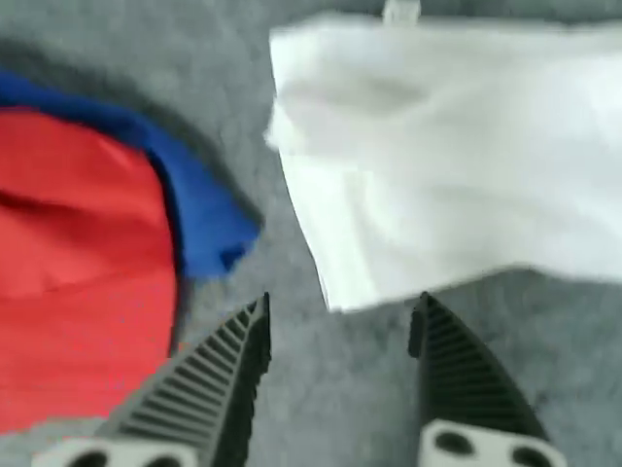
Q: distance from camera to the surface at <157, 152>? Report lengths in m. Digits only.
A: 0.192
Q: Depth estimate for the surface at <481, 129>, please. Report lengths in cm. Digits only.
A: 21.7
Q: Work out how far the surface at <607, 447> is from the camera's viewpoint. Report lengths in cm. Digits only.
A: 26.2
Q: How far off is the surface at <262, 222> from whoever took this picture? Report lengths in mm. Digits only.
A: 227
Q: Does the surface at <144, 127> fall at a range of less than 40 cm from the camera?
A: Yes.
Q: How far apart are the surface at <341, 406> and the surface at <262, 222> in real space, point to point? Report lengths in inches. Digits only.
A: 4.4
